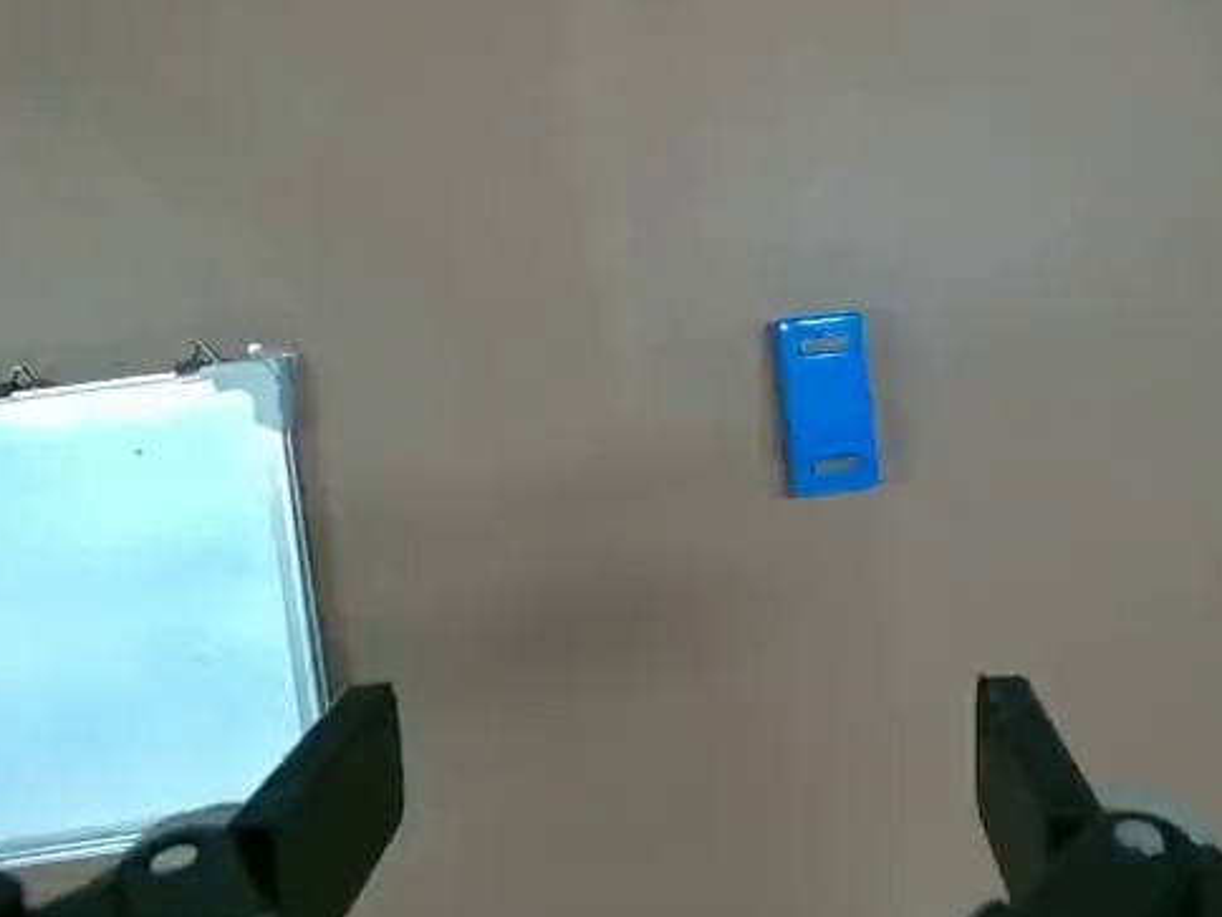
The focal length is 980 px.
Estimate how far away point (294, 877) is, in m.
0.11
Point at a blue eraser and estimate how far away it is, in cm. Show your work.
Location: (824, 377)
Edge pixels: (815, 317), (835, 493)
Apparent span = √((835 − 815)² + (493 − 317)²) = 177 px
Actual span ≈ 10.7 cm
Depth = focal length × actual span / apparent span = 980 × 10.7 / 177 = 59.2 cm
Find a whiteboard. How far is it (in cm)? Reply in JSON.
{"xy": [127, 602], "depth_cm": 60.9}
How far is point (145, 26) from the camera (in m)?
0.61
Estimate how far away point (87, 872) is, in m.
0.61
